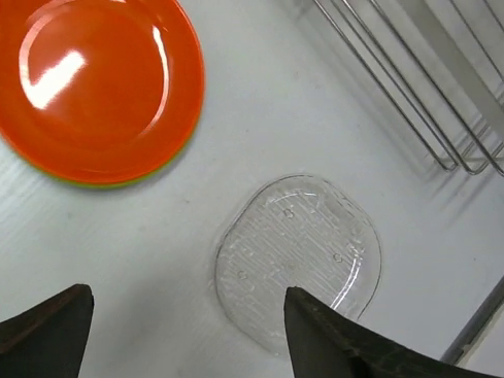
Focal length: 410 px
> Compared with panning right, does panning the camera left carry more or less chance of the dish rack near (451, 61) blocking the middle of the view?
Less.
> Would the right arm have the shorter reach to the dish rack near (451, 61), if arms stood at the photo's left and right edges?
Yes.
